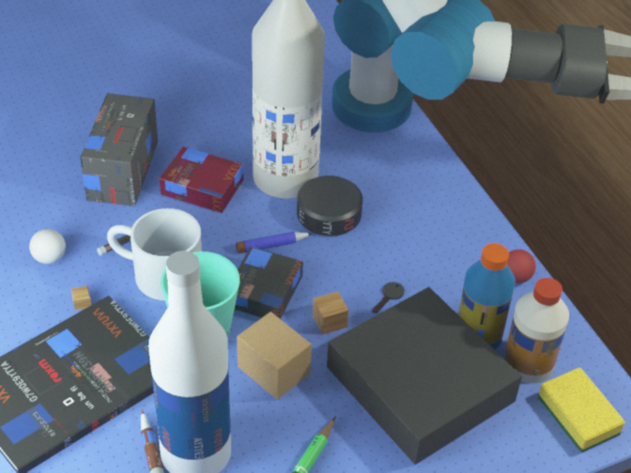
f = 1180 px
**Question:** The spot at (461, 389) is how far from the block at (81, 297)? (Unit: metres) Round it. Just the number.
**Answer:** 0.5

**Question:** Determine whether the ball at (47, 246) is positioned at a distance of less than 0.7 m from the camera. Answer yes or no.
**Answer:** no

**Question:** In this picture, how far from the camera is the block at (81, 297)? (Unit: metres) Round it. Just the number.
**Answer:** 1.4

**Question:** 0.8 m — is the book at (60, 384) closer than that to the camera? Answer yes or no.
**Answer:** no

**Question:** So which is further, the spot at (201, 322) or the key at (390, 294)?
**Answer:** key at (390, 294)

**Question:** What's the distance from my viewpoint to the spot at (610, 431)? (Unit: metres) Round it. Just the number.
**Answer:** 1.3

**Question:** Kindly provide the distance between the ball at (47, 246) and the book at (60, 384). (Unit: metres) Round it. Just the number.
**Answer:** 0.2

